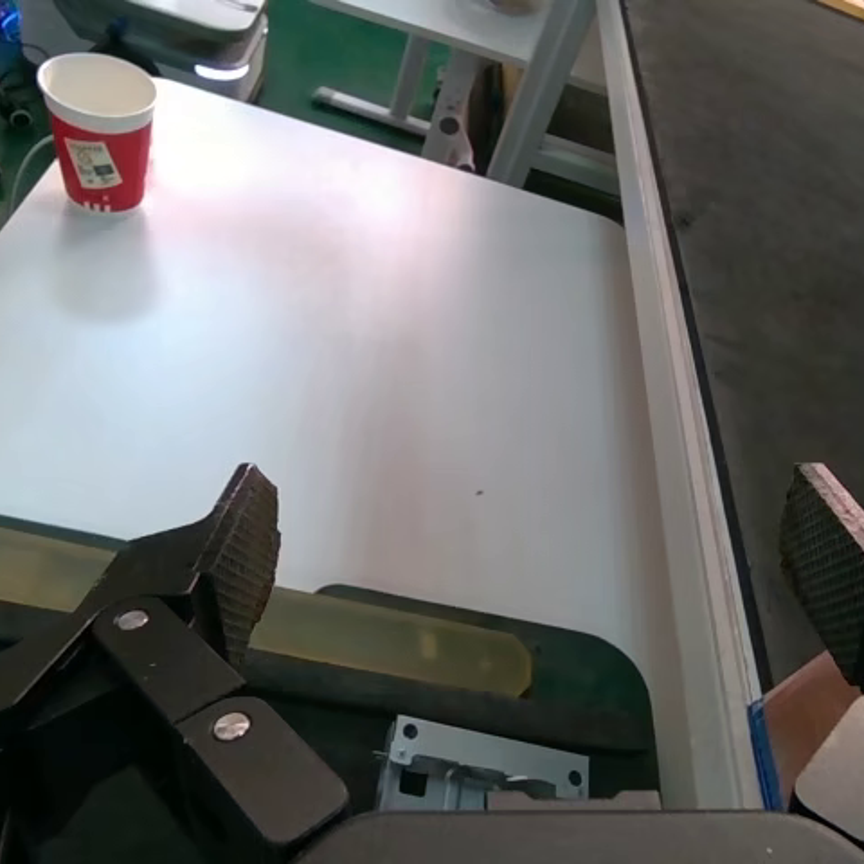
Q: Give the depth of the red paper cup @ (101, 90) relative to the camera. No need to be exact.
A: 0.63 m.
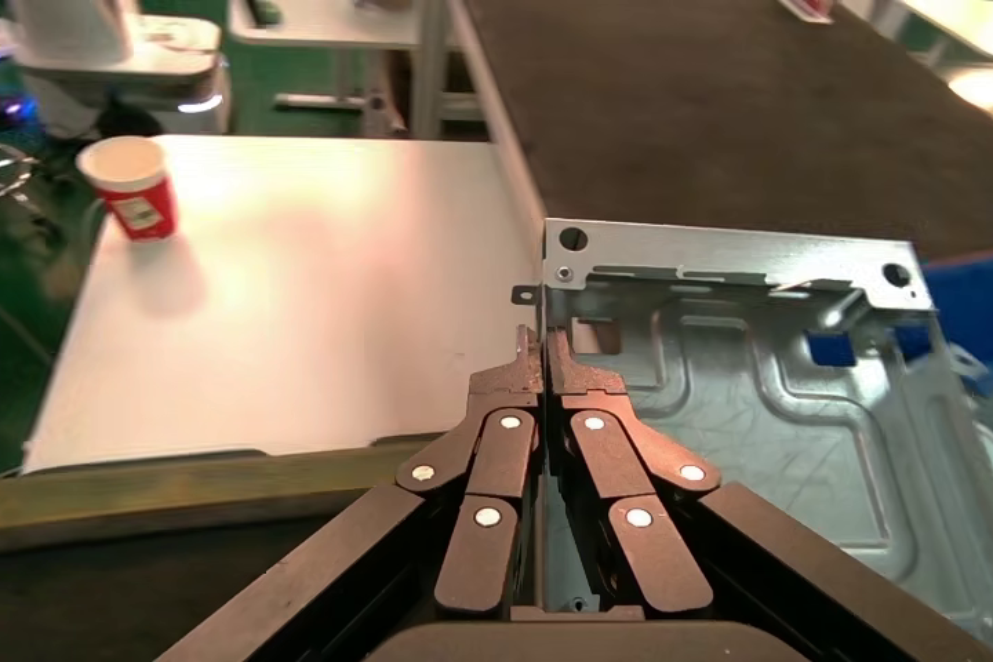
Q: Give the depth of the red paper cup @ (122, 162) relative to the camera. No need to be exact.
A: 0.68 m.
